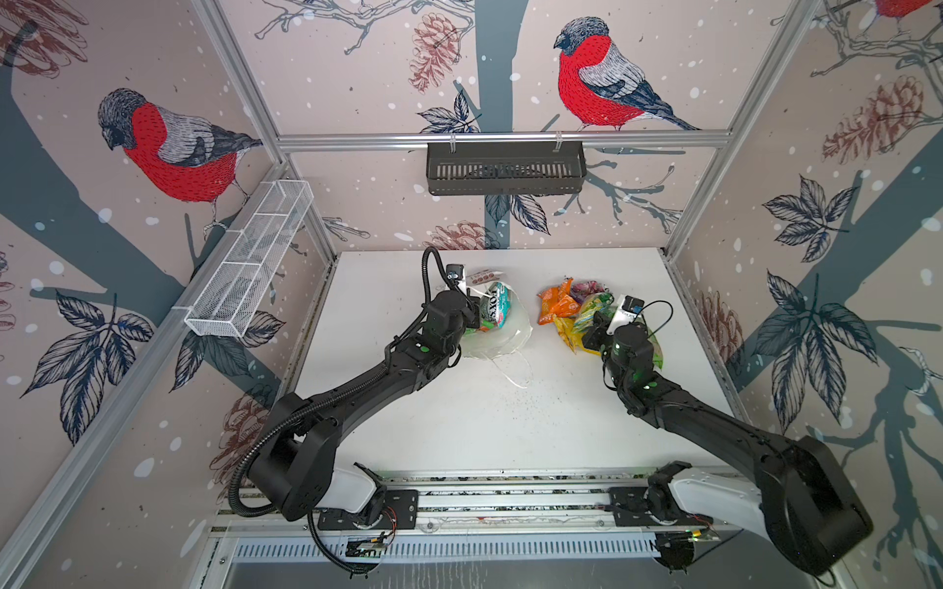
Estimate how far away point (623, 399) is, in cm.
65.0
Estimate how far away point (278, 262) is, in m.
0.792
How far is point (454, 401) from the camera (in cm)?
89.8
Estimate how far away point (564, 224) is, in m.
1.198
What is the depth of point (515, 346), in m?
0.873
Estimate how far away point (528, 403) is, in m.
0.895
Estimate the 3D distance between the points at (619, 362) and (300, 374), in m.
0.798
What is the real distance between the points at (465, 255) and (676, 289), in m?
0.691
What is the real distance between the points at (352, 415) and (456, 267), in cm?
32.1
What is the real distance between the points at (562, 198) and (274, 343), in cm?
93.1
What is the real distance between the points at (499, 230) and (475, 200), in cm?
14.1
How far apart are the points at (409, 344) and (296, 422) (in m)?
0.209
